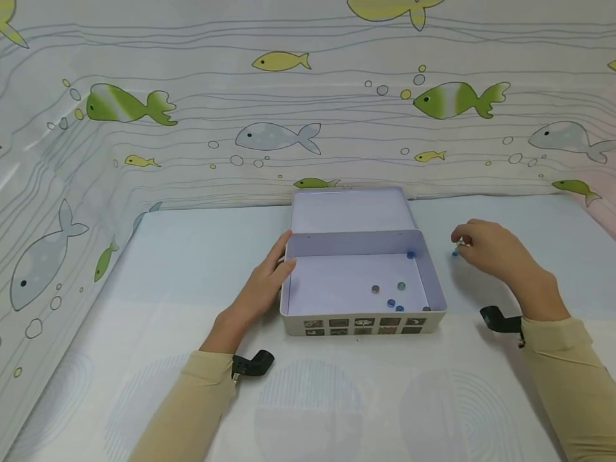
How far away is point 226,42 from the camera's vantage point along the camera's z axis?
45.3cm

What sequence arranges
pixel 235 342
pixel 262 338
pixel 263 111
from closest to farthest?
pixel 235 342 < pixel 262 338 < pixel 263 111

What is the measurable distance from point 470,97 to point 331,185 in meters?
0.32

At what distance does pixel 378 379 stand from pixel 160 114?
590 mm

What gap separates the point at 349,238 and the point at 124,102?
0.47 metres

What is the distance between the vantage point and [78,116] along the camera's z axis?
479 millimetres

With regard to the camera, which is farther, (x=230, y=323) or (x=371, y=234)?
(x=371, y=234)

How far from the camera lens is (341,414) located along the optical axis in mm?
403

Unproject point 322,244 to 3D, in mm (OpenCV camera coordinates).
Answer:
(27, 29, 574)

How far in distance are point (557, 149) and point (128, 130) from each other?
85.4cm

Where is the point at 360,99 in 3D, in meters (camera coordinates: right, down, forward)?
(0.095, -0.261, 0.534)

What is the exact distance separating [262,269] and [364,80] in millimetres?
393

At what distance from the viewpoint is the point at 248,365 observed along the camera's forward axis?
417 millimetres

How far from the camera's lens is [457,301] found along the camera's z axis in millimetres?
513

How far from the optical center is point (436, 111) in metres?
0.54

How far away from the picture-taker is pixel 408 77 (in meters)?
0.50

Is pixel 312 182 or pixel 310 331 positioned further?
pixel 312 182

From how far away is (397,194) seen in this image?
25.57 inches

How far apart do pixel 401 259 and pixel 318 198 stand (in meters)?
0.22

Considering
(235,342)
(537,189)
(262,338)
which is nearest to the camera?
(235,342)

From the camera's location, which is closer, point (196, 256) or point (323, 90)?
point (323, 90)

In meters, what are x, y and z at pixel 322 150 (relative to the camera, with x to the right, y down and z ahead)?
(0.030, -0.182, 0.613)

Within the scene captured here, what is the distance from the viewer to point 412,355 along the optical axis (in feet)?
1.47
